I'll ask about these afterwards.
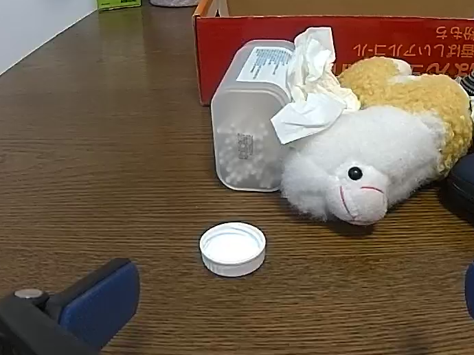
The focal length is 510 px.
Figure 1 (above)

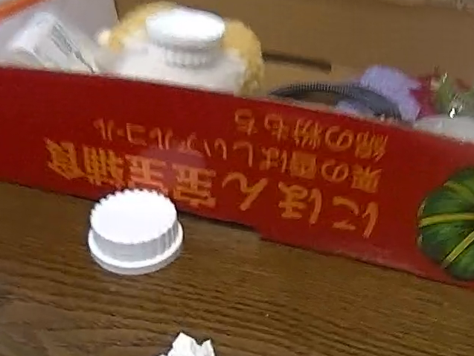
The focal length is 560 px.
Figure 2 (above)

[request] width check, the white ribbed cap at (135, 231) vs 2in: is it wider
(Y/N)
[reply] N
